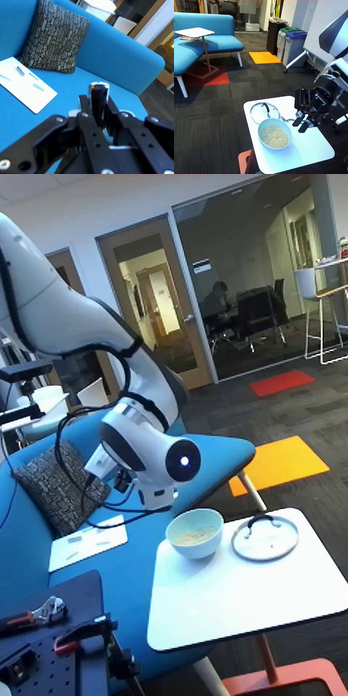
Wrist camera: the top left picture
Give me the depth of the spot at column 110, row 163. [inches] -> Maybe 3.0 in.
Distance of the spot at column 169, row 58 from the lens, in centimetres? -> Roughly 503.2 cm.
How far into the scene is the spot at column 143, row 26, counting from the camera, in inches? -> Somewhere near 181.9 in.
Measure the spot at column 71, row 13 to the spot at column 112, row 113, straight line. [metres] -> I'd say 1.033 m.
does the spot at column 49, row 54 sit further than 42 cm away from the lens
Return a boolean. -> True
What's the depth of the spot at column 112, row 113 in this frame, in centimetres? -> Its depth is about 13.6 cm.
